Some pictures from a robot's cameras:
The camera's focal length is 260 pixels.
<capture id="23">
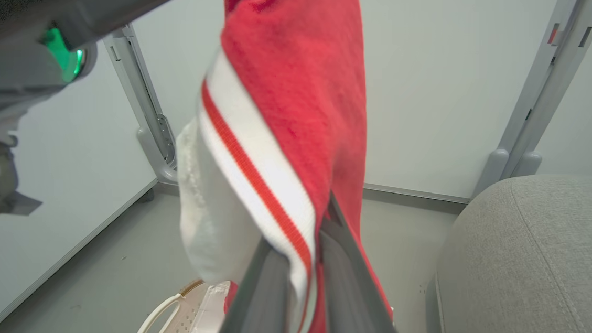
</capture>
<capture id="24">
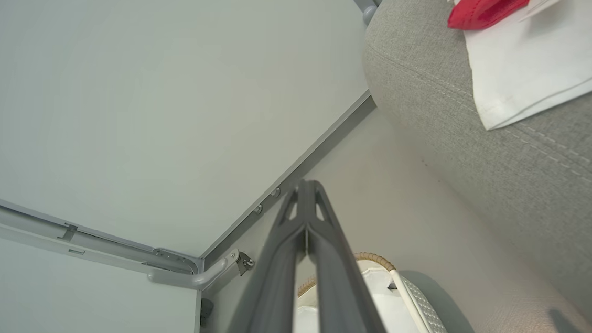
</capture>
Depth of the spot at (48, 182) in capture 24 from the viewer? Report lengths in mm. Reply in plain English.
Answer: Maybe 642 mm.
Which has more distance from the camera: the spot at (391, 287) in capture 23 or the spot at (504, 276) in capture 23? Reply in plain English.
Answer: I'd go with the spot at (391, 287) in capture 23.
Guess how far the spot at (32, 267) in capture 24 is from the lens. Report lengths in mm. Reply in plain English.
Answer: It's roughly 579 mm from the lens.
